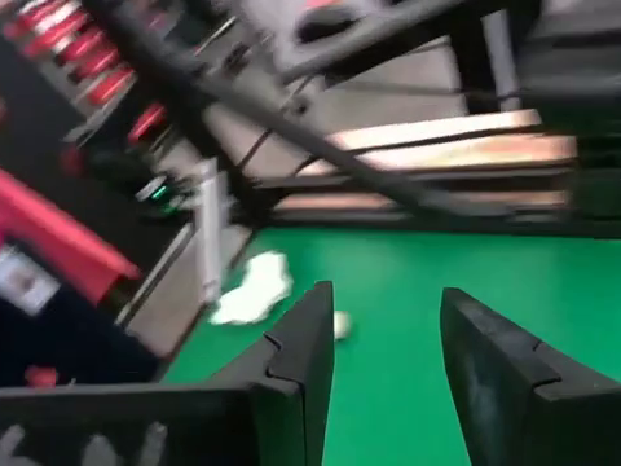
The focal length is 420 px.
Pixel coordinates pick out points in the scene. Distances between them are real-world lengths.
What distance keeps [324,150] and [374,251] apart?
11.0 centimetres

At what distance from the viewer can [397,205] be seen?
38.0 cm

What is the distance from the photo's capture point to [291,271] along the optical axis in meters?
0.447

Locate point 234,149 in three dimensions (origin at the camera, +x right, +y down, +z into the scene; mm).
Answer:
(-79, -88, 453)

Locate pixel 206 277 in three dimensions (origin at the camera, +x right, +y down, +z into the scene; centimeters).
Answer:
(-11.7, 5.1, 49.0)

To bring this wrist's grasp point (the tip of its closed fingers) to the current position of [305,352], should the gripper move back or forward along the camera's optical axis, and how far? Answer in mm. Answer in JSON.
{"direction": "back", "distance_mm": 36}

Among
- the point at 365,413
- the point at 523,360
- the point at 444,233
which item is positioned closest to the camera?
the point at 523,360

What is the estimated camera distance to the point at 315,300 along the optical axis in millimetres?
95

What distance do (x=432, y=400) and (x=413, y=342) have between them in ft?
0.162

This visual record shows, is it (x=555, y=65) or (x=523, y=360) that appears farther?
(x=555, y=65)

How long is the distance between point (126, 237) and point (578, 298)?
219.8 centimetres

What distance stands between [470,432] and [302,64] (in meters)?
0.676

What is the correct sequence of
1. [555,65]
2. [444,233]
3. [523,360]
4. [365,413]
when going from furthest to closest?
1. [444,233]
2. [365,413]
3. [555,65]
4. [523,360]

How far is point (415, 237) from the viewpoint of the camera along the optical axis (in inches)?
15.53

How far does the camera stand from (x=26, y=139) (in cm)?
189.1

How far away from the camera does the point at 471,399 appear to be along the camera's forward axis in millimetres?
80

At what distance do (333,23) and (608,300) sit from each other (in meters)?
0.578

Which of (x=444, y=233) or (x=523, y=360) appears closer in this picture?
(x=523, y=360)

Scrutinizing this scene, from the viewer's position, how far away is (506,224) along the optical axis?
1.107ft

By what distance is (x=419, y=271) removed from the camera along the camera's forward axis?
1.200 ft

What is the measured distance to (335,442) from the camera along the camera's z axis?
302 millimetres

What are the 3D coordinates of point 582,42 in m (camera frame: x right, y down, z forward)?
(0.170, -0.119, 0.247)

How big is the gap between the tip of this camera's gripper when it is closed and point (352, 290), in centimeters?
28.4

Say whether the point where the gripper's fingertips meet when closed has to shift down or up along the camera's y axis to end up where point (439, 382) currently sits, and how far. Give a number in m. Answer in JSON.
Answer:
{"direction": "down", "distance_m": 0.088}

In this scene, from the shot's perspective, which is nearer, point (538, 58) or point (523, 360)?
point (523, 360)

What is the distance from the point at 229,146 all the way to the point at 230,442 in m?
0.429

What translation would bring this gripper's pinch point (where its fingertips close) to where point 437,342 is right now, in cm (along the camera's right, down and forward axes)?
(7.7, 6.4, 20.5)
